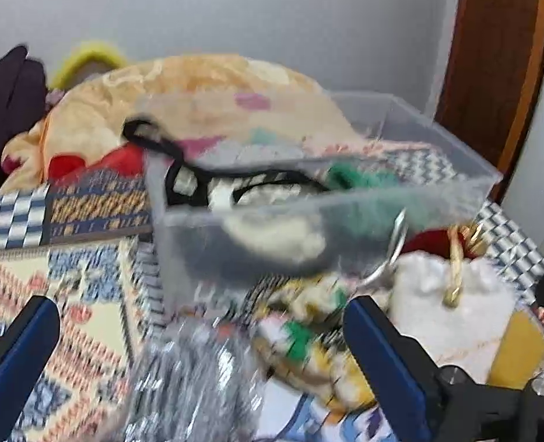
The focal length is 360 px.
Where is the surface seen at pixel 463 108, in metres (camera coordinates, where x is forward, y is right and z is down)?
(2.063, 1.312, -0.706)

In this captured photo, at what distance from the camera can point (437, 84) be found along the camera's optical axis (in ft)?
7.240

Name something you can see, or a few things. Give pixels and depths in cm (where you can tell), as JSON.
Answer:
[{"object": "silvery packet", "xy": [189, 400], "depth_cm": 13.9}, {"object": "clear plastic bin", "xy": [319, 214]}, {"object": "bedspread", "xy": [84, 290], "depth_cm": 20.2}]

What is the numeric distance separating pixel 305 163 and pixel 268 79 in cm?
59.4

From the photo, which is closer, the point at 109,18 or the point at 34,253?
the point at 34,253

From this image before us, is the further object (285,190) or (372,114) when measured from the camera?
(372,114)

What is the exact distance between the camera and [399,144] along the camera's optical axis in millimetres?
358

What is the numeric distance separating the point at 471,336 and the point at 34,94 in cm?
92.0

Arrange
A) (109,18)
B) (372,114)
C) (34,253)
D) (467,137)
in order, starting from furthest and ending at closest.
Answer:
(467,137) > (109,18) > (372,114) > (34,253)

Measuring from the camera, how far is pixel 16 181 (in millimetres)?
473

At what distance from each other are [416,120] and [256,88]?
0.583m

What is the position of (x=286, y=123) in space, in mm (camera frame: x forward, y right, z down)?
(326, 15, -90)

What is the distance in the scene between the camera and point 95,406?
0.485 ft

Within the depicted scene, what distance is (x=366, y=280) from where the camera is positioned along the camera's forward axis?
0.207 m

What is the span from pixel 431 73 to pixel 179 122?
242.9cm

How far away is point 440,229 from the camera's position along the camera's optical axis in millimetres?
247

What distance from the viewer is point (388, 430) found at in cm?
16.2

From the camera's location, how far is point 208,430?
0.428 ft
